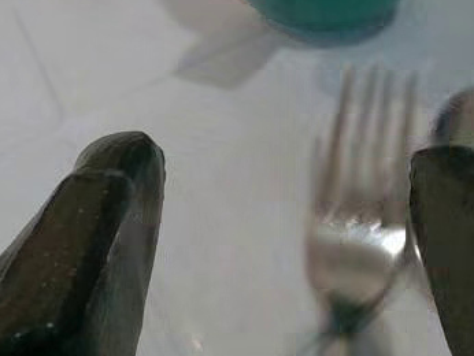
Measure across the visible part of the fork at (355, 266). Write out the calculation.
True span ≈ 2.3 cm
Edge pixels: (307, 265), (398, 267)
Apparent span = √((398 − 307)² + (267 − 265)²) = 91 px
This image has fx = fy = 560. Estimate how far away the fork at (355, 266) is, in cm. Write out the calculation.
Distance from the camera = focal length × true span ÷ apparent span = 560 × 2.3 ÷ 91 = 14.2 cm
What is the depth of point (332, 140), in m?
0.17
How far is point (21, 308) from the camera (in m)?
0.06
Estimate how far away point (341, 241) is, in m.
0.15
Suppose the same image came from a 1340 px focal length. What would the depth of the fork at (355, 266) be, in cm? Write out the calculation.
Distance from the camera = focal length × true span ÷ apparent span = 1340 × 2.3 ÷ 91 = 33.9 cm
